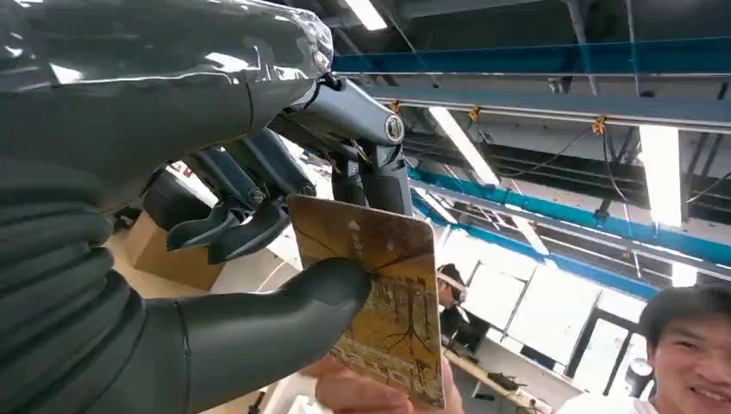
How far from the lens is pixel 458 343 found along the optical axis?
2635mm
